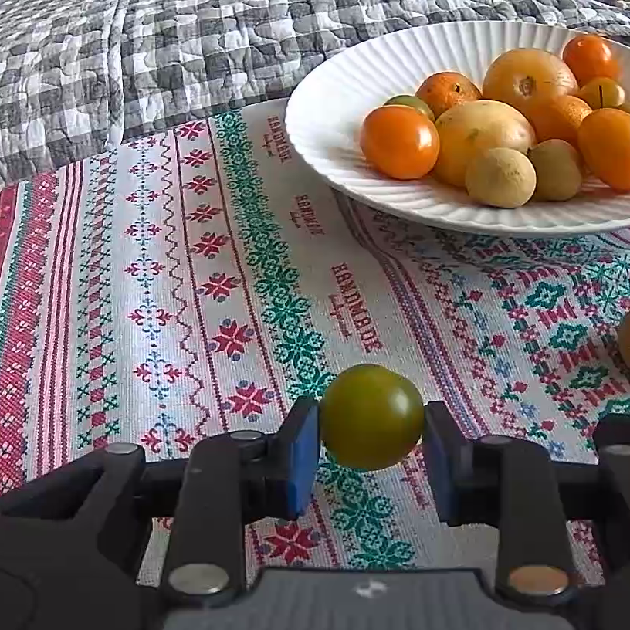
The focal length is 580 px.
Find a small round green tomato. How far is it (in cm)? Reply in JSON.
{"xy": [371, 411], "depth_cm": 14.3}
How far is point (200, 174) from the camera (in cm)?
30.4
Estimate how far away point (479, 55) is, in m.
0.331
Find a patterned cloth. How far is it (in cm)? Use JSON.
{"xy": [157, 292], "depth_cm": 23.6}
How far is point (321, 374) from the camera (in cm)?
20.7
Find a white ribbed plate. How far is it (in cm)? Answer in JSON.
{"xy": [329, 108], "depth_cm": 28.5}
